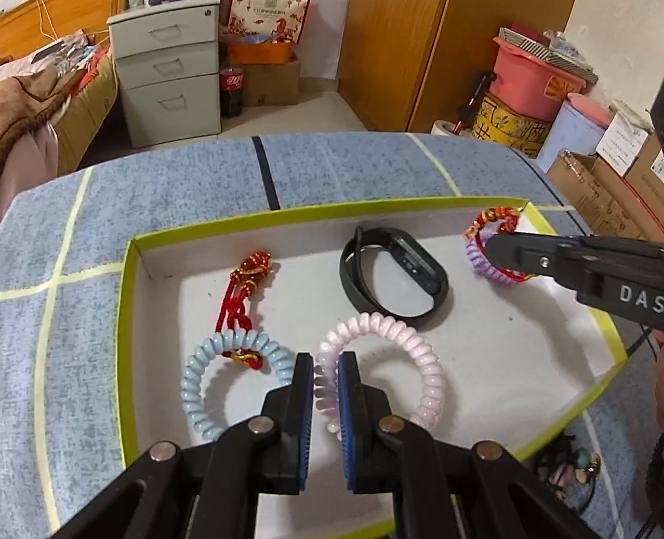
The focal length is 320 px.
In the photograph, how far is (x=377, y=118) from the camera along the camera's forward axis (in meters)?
1.192

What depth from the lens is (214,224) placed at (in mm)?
154

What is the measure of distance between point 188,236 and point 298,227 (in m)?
0.060

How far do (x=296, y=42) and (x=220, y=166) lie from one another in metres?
1.358

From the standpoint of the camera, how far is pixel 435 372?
121mm

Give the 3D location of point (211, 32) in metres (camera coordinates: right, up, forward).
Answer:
(-0.400, 0.811, 0.809)

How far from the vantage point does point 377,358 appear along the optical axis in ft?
0.506

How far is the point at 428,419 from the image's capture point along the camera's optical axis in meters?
0.114

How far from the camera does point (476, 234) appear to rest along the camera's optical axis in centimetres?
18.0

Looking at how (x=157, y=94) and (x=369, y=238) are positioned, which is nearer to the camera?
(x=369, y=238)

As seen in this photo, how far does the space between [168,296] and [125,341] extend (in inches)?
1.85

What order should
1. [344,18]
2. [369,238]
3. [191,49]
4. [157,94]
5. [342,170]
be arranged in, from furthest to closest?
[344,18] > [157,94] > [191,49] > [342,170] > [369,238]

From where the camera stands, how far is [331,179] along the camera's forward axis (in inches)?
9.26

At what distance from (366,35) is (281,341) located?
4.628 feet

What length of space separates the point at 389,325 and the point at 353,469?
71 millimetres

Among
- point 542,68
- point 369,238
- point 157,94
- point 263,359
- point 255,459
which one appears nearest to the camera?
point 255,459

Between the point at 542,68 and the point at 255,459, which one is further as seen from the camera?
the point at 542,68

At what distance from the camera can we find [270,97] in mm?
1331

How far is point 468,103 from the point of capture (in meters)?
0.907

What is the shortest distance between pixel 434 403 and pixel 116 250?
0.649 feet

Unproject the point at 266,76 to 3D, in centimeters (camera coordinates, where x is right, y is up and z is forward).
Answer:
(-28.8, 87.2, 122.4)

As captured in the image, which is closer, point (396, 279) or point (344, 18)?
point (396, 279)

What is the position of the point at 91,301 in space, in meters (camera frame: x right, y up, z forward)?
(-0.139, -0.018, 0.146)
